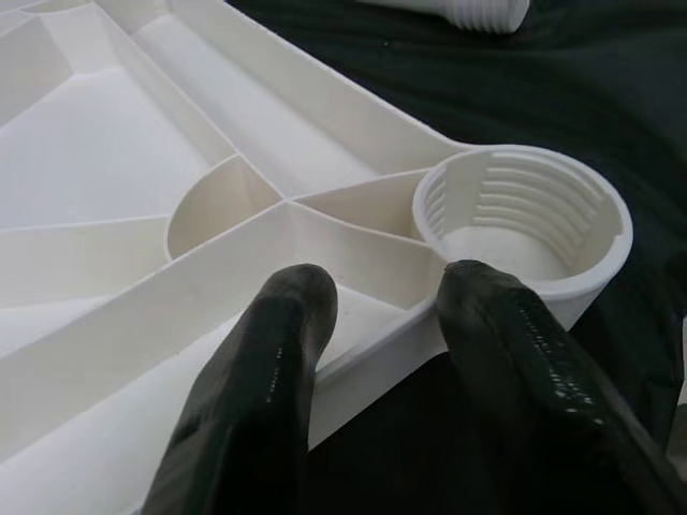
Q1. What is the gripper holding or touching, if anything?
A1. The rim of the white plastic piece

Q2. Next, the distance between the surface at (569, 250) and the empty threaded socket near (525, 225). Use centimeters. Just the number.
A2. 1.5

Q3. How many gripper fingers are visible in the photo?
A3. Two gripper fingers are visible.

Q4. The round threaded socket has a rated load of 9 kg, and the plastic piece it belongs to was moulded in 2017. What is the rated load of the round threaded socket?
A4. The rated load of the round threaded socket is 9 kg.

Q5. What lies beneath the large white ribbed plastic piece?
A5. The white ribbed plastic piece is on a dark cloth-like surface.

